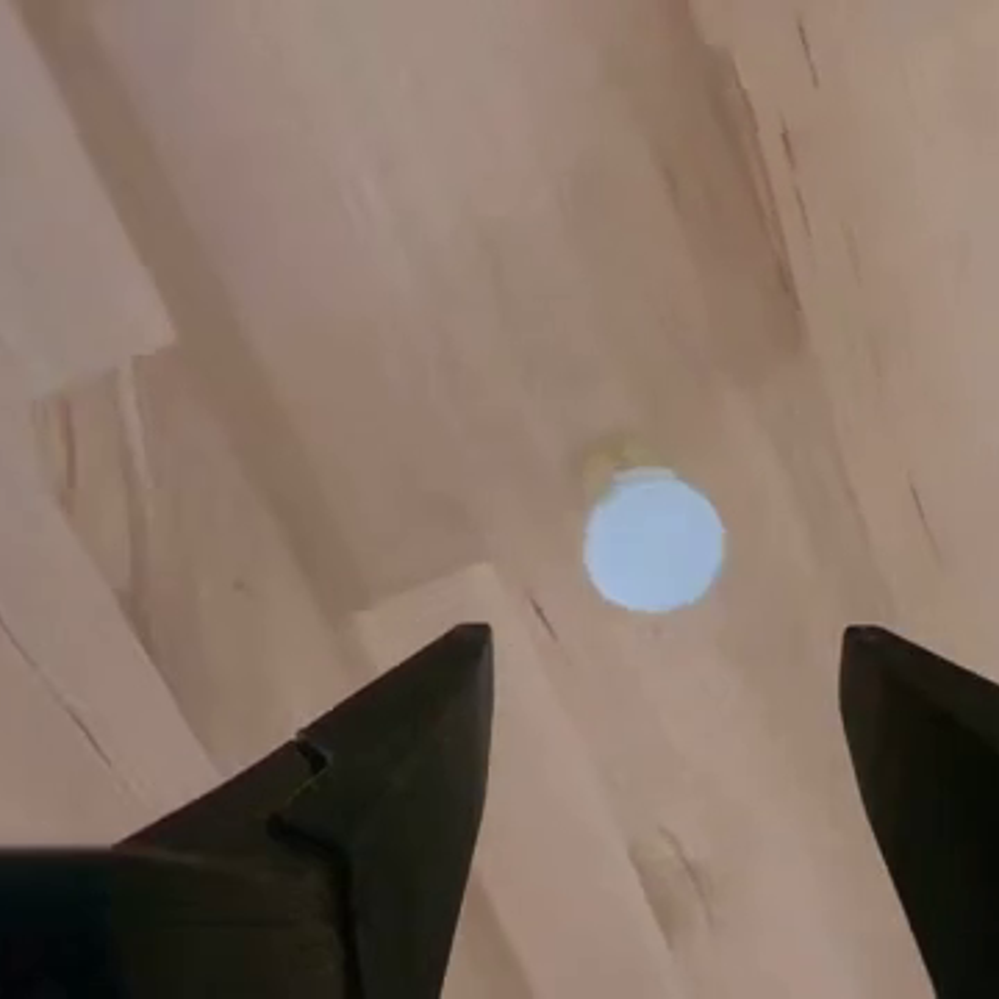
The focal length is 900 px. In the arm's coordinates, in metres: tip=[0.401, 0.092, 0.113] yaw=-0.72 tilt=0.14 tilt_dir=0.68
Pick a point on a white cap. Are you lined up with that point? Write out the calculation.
White cap: at (650, 553)
Going straight down, the gripper lands at: (647, 532)
Error right in the picture ≈ 0.000 m
Error up in the picture ≈ -0.004 m
Picture right, in the arm's axes = (cos(yaw), sin(yaw)) = (cos(-0.72), sin(-0.72)) = (0.752, -0.659)
Picture up, in the arm's axes = (-sin(yaw), cos(yaw)) = (0.659, 0.752)
Move = error right * picture right + error up * picture up = 0.000 * (0.752, -0.659) + (-0.004) * (0.659, 0.752) = (-0.003, -0.003) m
Target = tip + move = (0.401, 0.092) + (-0.003, -0.003) = (0.398, 0.089) m
Length of the move = sqrt((-0.003)^2 + (-0.003)^2) = 0.004 m
Lined up (within 0.02 m)? 0.004 < 0.02, so yes
